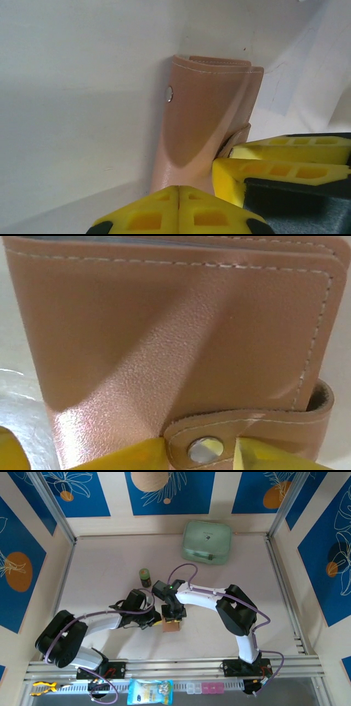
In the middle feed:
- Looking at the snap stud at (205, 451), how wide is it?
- 1.0 cm.
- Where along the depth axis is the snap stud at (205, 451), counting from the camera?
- 8.8 cm.
